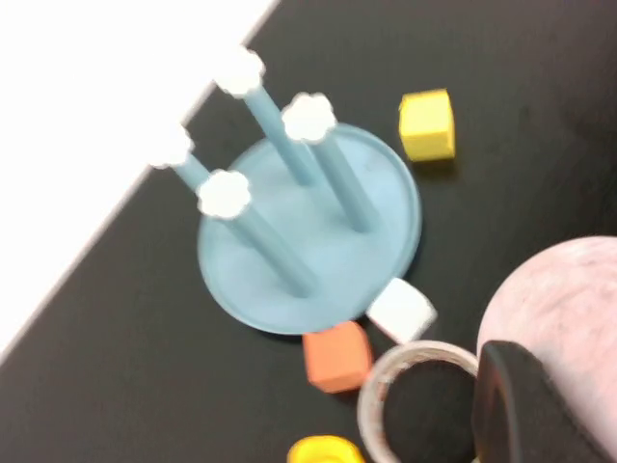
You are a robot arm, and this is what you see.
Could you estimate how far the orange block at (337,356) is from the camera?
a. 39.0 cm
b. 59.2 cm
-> a. 39.0 cm
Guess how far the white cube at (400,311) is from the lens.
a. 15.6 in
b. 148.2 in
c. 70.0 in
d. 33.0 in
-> a. 15.6 in
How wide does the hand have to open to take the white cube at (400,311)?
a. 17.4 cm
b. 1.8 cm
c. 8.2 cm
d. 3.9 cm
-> d. 3.9 cm
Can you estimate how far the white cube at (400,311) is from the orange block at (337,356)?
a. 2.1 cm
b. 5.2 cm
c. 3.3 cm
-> b. 5.2 cm
